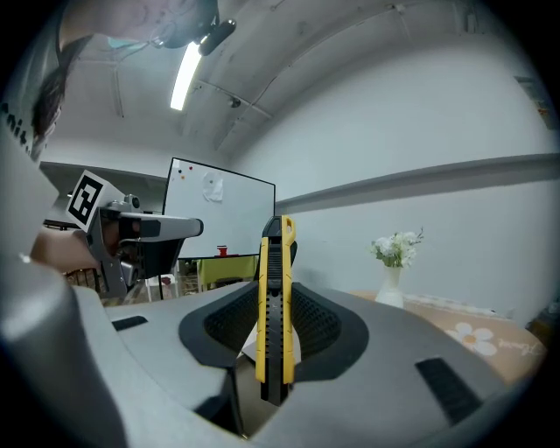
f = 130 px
When you look at this photo, can you tell me which of the two, the point at (284,164) or the point at (262,125), is positioned farther away from the camera that took it?
A: the point at (284,164)
B: the point at (262,125)
B
Roughly how far is the point at (284,164) from the point at (158,211) in the actual scene?
A: 2.54 meters
B: 5.06 meters
B
Please compare the point at (164,218) and the point at (238,137) and say which is nearer to the camera.
A: the point at (164,218)
B: the point at (238,137)
A
Give me the depth of the point at (278,183).
A: 1.02 meters
B: 0.60 meters
C: 1.71 meters
D: 2.88 meters
C
